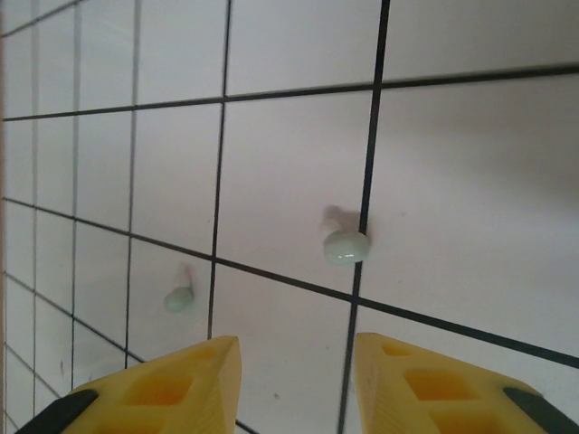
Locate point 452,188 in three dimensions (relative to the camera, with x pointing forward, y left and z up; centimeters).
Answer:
(14.5, -6.6, 1.3)

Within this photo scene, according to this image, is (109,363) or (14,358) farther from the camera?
(14,358)

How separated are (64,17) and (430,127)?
1.215 feet

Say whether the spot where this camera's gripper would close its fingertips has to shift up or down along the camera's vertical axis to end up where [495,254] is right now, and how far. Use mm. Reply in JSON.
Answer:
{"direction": "up", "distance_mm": 21}

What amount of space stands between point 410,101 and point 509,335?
0.102 m

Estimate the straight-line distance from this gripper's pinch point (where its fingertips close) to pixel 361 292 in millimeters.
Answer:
84

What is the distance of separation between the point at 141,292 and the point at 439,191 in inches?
9.19

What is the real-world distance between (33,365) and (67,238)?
0.193 m

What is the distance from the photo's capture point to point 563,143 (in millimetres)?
123

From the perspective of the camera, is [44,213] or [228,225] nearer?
[228,225]

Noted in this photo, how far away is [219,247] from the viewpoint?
0.227m

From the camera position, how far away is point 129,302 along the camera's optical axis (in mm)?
293

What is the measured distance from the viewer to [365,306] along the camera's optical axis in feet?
0.557

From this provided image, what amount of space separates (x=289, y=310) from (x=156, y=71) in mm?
195

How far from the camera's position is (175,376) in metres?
0.070

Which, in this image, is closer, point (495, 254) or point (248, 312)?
point (495, 254)

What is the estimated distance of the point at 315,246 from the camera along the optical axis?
0.606 feet

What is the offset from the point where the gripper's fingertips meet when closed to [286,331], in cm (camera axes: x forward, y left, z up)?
(10.5, 0.4, -2.7)

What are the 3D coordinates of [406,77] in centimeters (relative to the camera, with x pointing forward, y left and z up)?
(15.3, -5.1, 6.2)

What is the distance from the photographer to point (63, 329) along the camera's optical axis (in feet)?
1.222

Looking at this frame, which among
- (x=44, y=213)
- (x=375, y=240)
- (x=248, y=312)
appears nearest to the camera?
(x=375, y=240)

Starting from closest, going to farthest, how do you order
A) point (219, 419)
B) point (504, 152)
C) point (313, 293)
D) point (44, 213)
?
point (219, 419)
point (504, 152)
point (313, 293)
point (44, 213)

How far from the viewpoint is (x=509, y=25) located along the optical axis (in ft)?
0.429

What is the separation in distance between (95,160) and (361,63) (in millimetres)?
256

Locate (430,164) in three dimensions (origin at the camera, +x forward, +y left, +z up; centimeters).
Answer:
(14.9, -5.9, 2.4)

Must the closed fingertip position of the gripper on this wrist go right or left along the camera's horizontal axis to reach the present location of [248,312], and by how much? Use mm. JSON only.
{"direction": "left", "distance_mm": 27}

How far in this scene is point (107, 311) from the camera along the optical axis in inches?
12.42
